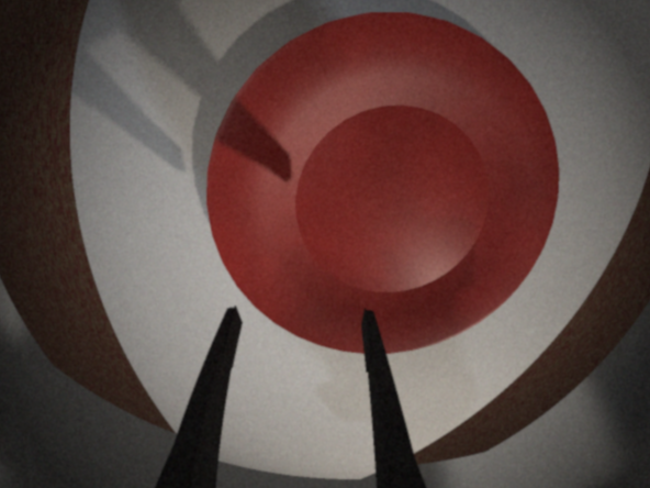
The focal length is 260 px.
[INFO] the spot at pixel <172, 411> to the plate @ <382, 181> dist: 507 millimeters
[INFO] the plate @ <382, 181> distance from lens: 139 millimeters
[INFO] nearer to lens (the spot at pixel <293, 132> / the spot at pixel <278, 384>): the spot at pixel <293, 132>
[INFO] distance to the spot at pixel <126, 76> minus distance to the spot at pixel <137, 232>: -57 millimeters
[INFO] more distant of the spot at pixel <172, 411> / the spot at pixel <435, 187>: the spot at pixel <172, 411>
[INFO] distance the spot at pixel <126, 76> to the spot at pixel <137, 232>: 116 millimeters
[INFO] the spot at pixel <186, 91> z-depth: 118 millimeters
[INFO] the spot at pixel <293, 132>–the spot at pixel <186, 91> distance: 73 millimeters
